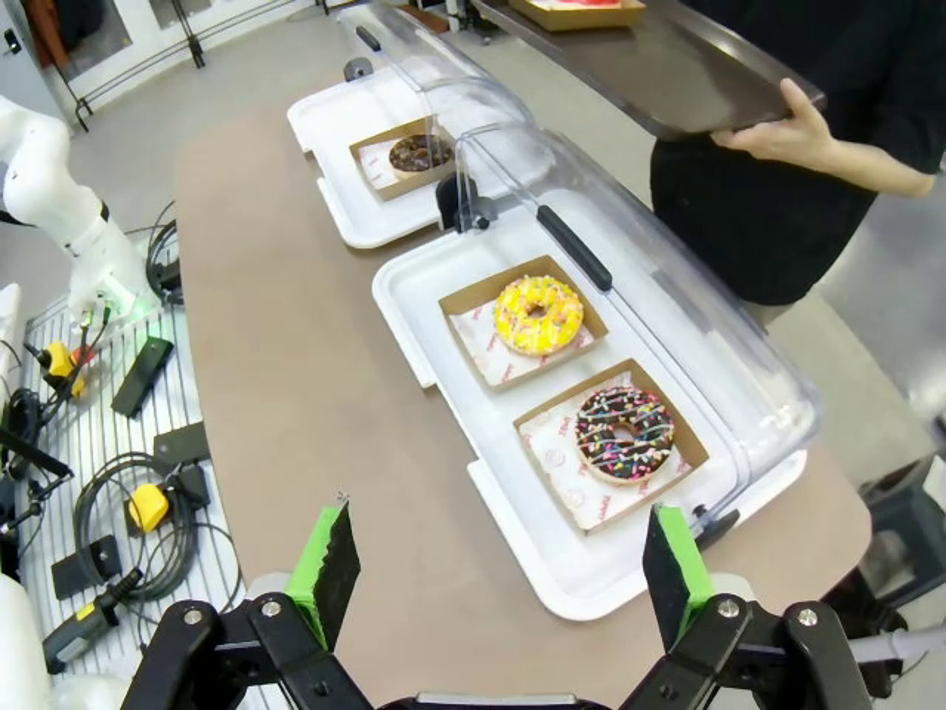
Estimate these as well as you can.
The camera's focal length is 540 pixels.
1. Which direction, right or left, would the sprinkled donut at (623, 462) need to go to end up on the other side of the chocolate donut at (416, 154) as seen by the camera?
Left.
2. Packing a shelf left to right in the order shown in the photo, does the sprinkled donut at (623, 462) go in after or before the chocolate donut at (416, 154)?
After.
